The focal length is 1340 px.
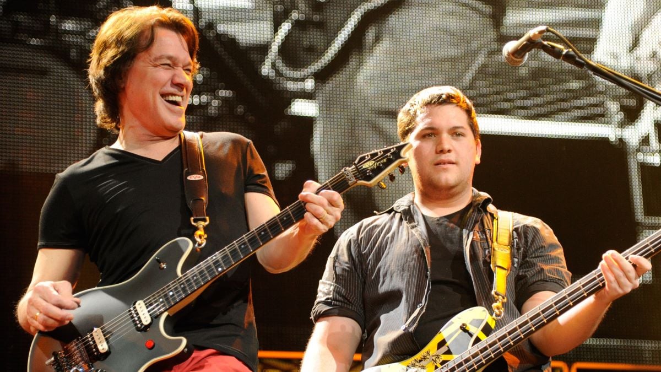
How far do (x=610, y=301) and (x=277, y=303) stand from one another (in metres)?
2.74

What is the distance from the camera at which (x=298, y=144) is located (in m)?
7.85

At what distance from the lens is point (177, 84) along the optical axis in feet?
18.0

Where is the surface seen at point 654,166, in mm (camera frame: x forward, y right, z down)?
(8359, 2019, -120)

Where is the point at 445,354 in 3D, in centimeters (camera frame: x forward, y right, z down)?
(533, 46, 67)

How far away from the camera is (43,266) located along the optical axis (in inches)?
205

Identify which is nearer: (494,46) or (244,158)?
(244,158)

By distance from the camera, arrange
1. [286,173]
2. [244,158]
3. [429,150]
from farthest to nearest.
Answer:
[286,173]
[429,150]
[244,158]

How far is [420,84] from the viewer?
8.26 metres

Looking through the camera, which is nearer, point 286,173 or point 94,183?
point 94,183

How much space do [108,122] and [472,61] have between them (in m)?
3.17

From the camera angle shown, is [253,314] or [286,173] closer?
[253,314]

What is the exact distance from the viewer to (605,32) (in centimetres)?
875

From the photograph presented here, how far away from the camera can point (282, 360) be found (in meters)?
7.36

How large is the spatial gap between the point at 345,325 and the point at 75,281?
130cm

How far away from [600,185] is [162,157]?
372cm

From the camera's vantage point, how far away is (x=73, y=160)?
7.43 meters

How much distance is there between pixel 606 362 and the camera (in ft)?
25.5

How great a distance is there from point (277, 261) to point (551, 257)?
4.99 ft

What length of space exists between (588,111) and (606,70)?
3.95 metres

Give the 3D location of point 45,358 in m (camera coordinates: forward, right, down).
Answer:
(4.79, -1.02, 0.62)

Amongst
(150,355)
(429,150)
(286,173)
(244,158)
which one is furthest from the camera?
(286,173)

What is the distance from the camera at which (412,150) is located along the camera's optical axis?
652 centimetres
